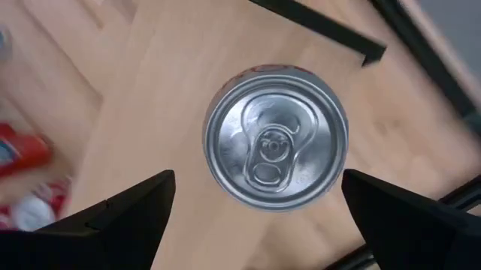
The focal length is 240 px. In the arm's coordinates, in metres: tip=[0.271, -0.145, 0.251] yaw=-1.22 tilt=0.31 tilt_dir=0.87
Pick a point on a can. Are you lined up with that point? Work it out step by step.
Can: at (277, 136)
Where the gripper would land: (263, 171)
Offset right in the image: about 0.007 m
Offset up in the image: about 0.017 m
Image right, in the arm's axes = (cos(yaw), sin(yaw)) = (cos(-1.22), sin(-1.22)) = (0.344, -0.939)
Image up, in the arm's axes = (-sin(yaw), cos(yaw)) = (0.939, 0.344)
Move = offset right * image right + offset up * image up = 0.007 * (0.344, -0.939) + 0.017 * (0.939, 0.344) = (0.018, -0.001) m
Target = tip + move = (0.271, -0.145) + (0.018, -0.001) = (0.289, -0.146) m
Length of the move = sqrt(0.018^2 + (-0.001)^2) = 0.018 m
Lined up (within 0.02 m)? 0.018 < 0.02, so yes
